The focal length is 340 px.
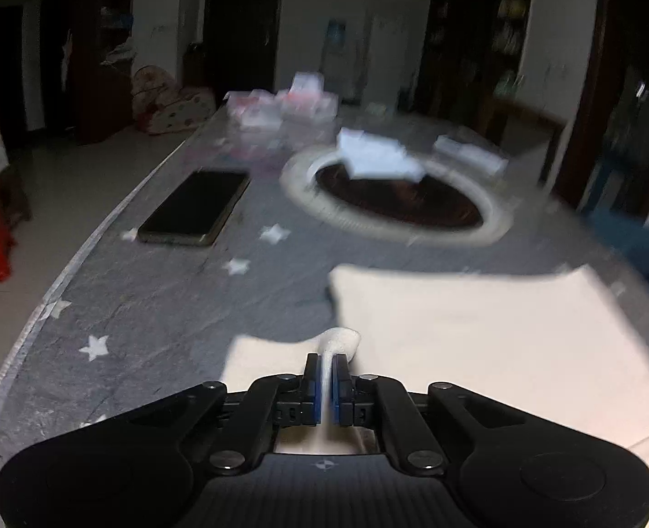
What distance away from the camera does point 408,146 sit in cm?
64.1

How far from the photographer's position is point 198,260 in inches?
10.44

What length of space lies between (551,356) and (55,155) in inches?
153.63

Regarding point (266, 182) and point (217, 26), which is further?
point (217, 26)

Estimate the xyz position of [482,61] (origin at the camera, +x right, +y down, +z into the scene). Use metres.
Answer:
(1.684, -2.194, 2.885)

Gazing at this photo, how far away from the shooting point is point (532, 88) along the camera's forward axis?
2.15m

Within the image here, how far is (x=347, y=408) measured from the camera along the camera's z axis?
0.10 m

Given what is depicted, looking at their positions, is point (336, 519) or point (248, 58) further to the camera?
point (248, 58)

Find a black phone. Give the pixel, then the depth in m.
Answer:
(194,207), 0.322 m

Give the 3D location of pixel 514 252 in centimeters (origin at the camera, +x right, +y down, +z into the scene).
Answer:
(21.2, -1.5, 33.9)

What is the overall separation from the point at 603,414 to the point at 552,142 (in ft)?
8.56

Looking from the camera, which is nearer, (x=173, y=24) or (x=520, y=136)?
(x=520, y=136)

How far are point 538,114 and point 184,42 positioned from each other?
150.82 inches

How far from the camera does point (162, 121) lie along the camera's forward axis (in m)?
2.82

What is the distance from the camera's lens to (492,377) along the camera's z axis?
0.19 meters

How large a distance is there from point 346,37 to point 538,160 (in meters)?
3.11

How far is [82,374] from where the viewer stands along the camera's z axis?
0.529 feet

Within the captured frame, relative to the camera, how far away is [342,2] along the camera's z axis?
3578mm
